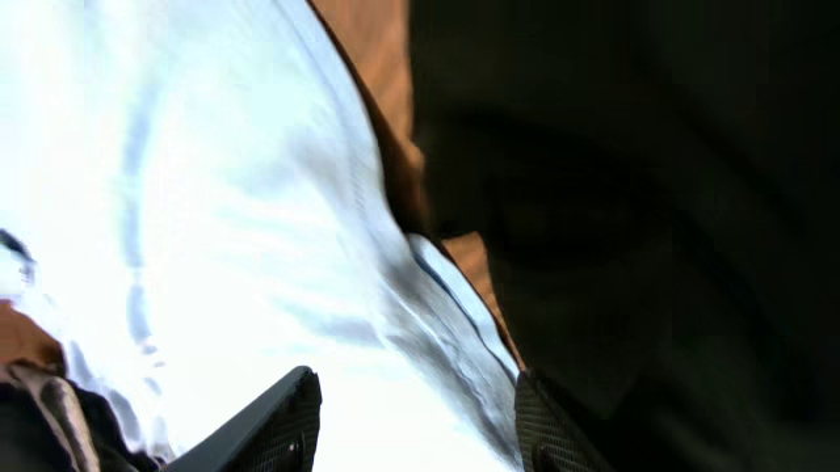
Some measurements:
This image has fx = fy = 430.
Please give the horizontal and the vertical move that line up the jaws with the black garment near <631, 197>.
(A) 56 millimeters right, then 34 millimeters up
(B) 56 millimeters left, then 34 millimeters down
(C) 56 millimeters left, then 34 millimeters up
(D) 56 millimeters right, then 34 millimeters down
(A)
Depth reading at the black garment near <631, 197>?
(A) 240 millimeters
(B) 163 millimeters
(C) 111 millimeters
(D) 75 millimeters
(C)
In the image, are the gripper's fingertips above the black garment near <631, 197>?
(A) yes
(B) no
(B)
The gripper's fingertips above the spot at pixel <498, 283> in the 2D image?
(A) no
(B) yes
(A)
